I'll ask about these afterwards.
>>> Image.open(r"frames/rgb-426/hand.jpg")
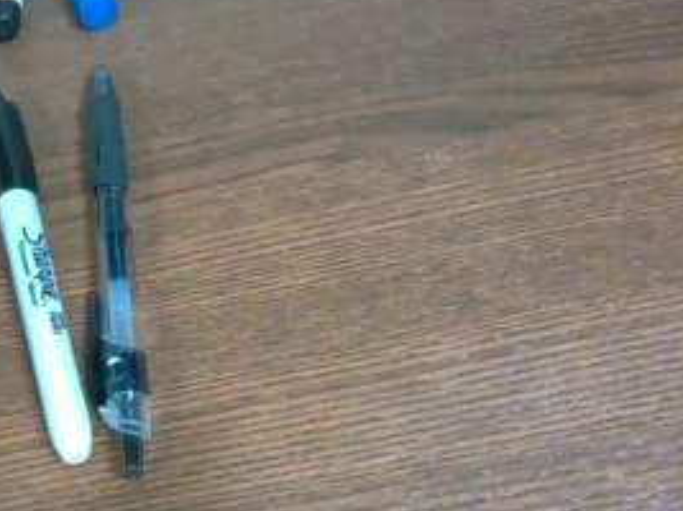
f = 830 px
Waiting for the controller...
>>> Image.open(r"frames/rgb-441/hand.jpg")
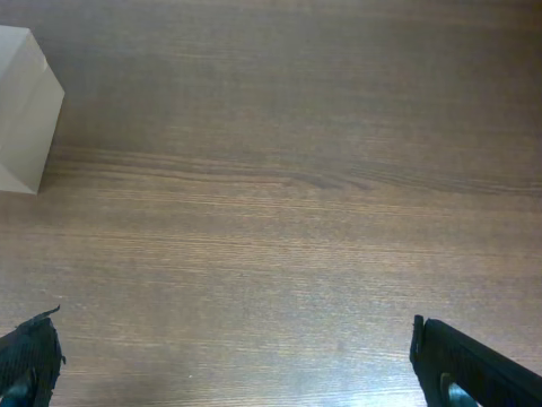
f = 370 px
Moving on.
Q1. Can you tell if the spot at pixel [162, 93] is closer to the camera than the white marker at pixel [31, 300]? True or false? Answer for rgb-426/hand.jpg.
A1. false

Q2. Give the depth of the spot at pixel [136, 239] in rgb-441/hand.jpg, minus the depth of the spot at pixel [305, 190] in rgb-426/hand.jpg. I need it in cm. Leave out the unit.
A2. 12.9

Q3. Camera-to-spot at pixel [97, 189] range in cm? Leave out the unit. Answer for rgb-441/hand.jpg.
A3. 39.2

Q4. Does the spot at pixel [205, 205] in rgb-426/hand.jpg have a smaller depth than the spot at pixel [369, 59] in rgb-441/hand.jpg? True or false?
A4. true

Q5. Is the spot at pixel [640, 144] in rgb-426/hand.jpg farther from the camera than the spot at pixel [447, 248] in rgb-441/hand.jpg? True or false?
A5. false

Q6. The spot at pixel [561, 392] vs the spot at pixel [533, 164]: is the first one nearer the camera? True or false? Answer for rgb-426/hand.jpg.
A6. true

